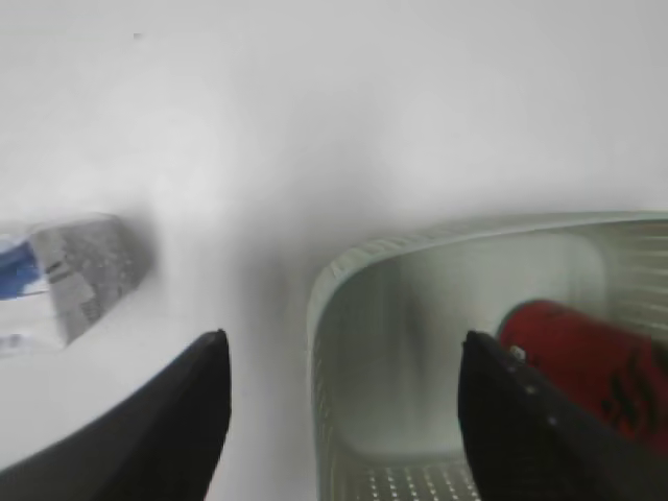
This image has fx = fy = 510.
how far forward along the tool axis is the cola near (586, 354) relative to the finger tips approximately 9.4 cm
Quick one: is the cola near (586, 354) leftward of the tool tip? no
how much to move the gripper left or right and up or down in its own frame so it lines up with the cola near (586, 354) right by 10.8 cm; down by 5.9 cm
